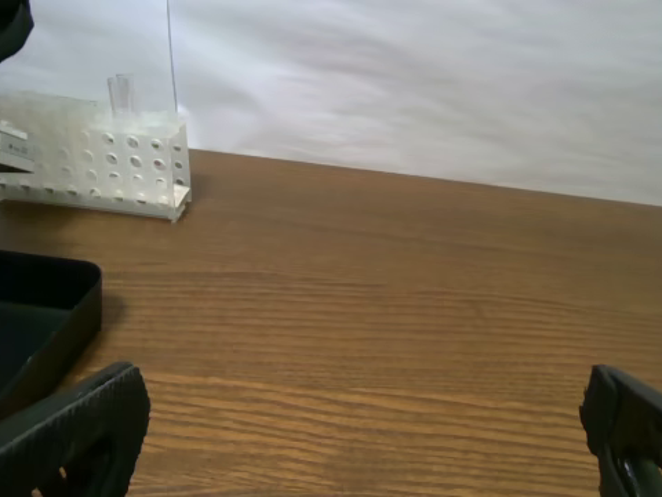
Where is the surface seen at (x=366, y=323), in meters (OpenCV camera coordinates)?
(0.029, 0.061, 0.364)

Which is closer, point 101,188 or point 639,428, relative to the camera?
point 639,428

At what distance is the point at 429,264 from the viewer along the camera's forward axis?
445 mm

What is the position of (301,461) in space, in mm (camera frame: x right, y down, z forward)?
(-17, 123, 261)

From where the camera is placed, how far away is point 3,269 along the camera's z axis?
0.335 m

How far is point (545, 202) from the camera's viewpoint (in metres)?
0.600

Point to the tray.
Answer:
(7, 332)

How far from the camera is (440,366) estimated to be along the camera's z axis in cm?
33.2

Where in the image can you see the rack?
[91, 170]

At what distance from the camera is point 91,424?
84mm

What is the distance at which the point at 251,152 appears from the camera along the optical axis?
0.624 m

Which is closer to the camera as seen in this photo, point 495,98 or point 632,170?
point 495,98

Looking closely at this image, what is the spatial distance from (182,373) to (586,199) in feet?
1.921

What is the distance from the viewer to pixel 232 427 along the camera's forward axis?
277 millimetres

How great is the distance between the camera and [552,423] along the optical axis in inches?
11.70

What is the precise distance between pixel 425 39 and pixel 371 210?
0.214m

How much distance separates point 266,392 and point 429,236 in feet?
0.876

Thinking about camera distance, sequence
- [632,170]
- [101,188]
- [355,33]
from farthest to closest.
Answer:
[632,170] → [355,33] → [101,188]

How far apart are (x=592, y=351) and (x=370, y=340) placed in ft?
0.617
